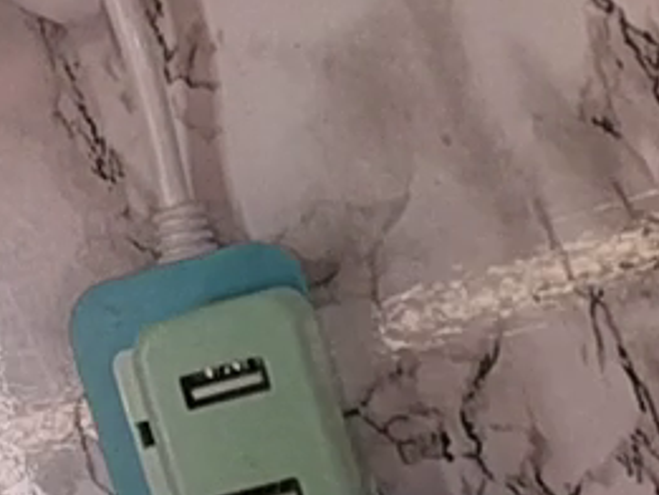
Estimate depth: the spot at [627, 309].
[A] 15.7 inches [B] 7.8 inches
[B]
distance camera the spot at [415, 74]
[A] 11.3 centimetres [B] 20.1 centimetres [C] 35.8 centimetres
[B]
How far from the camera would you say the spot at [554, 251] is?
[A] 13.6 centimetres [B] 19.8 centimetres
[B]
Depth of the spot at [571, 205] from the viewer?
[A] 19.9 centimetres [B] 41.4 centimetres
[A]
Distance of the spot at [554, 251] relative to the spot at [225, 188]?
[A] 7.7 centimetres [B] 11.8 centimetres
[A]
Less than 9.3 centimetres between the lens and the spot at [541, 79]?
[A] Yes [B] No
[B]
